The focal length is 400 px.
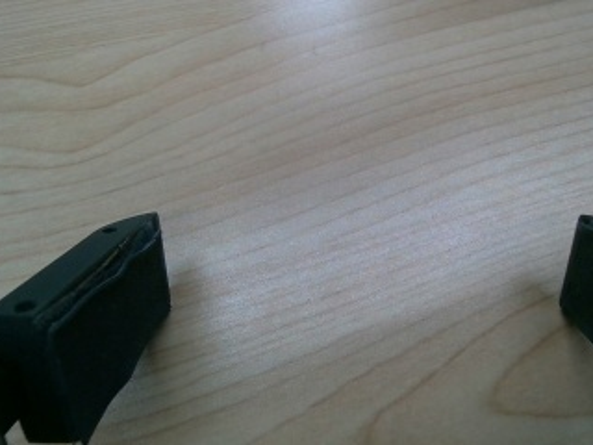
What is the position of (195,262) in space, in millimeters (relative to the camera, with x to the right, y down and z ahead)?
(-25, 10, 104)

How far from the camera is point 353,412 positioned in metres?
0.09

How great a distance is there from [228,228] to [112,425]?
51mm

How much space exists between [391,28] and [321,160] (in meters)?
0.06

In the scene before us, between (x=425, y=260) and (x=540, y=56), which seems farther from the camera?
(x=540, y=56)

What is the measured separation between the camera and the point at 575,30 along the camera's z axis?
0.13 m

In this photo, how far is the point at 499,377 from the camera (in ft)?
0.29

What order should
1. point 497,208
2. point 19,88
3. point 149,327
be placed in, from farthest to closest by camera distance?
point 19,88 > point 497,208 > point 149,327

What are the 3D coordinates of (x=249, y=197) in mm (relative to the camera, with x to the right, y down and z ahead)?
(-13, -7, 110)

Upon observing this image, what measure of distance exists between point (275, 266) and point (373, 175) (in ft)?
0.12

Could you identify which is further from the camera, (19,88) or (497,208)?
(19,88)

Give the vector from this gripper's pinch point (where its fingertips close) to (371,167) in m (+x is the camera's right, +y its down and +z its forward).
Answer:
(0.004, -0.017, 0.001)

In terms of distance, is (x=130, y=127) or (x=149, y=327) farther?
(x=130, y=127)

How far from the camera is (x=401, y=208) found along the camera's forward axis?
0.11 m

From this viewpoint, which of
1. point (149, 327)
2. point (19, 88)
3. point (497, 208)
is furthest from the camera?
point (19, 88)

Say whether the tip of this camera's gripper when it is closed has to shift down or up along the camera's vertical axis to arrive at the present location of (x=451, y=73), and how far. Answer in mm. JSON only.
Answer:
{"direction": "up", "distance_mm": 49}

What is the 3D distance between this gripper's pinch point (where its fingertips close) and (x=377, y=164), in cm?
1.9

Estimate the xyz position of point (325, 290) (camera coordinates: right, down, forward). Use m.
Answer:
(0.007, 0.017, 0.099)

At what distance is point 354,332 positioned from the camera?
0.09 meters

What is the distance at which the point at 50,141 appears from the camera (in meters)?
0.12

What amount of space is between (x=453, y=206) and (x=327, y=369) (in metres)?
0.05

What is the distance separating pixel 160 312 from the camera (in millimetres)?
90

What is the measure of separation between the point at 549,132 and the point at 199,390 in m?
0.12

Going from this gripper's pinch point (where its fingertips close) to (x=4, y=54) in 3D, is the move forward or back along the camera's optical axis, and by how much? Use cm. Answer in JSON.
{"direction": "forward", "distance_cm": 2.6}

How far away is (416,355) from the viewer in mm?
91

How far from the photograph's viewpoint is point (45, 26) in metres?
0.14

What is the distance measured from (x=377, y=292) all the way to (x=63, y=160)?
9.5cm
